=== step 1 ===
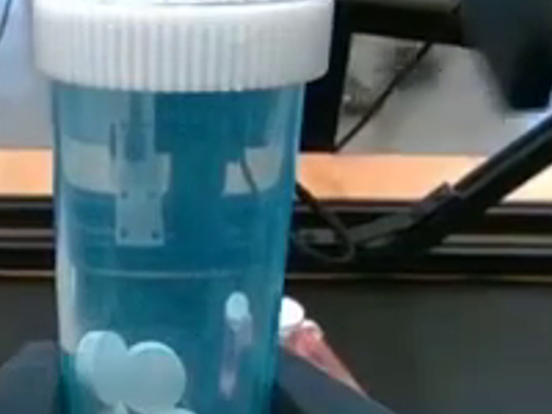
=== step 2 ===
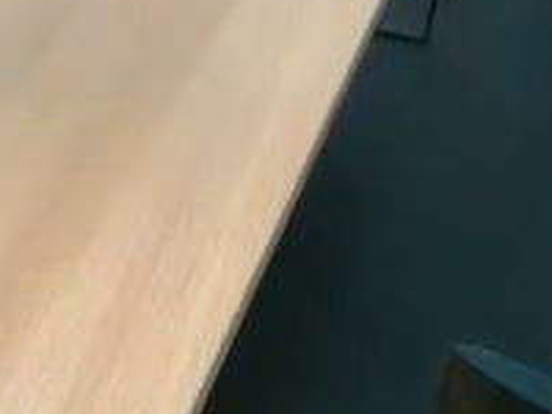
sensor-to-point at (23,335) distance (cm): 23.8
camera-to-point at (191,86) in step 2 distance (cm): 30.2
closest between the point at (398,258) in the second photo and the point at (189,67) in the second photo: point at (189,67) in the second photo
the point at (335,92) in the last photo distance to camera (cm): 30.3
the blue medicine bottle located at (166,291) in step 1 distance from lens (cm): 8.1
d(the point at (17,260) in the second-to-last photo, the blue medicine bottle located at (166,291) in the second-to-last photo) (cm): 55.9
